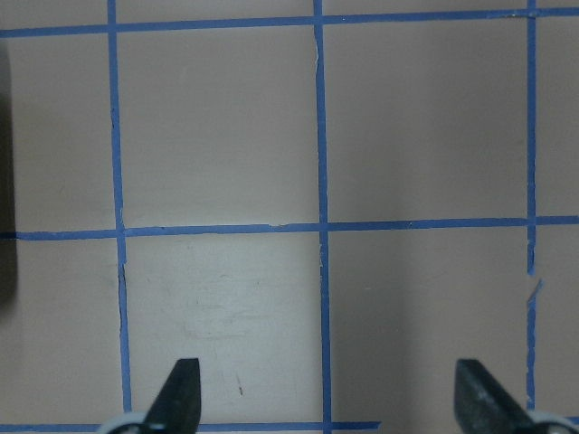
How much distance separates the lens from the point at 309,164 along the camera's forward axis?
486 millimetres

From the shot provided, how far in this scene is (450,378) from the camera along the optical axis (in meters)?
0.494

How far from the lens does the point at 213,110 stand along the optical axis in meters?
0.485

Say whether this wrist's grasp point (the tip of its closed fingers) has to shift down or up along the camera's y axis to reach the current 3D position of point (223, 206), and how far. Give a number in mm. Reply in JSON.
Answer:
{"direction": "up", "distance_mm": 70}

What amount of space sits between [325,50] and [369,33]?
54mm

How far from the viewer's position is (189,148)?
488mm

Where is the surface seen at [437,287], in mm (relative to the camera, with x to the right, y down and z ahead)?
(168, 83, 490)

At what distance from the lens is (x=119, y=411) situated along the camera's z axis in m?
0.503

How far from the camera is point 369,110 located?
0.482m

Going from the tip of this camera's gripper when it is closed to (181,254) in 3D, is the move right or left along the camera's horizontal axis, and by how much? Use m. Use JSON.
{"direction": "left", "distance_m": 0.144}

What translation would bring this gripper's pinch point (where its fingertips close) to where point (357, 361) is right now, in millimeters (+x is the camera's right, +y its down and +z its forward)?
(64, 113, 334)

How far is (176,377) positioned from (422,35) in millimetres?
469

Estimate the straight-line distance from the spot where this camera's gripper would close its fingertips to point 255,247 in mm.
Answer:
336

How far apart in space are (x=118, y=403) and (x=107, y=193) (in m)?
0.252

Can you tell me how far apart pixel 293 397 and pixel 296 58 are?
39.8 centimetres

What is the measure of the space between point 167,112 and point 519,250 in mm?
440

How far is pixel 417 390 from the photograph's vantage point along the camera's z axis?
0.495 metres

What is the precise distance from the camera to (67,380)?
50.2cm

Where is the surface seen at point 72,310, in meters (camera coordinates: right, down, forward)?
(-0.263, 0.112, 0.498)

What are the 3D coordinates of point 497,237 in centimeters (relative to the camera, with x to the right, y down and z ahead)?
(23.7, 2.4, 48.6)

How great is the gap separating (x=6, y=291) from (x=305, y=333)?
14.19 inches

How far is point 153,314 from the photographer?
497 mm
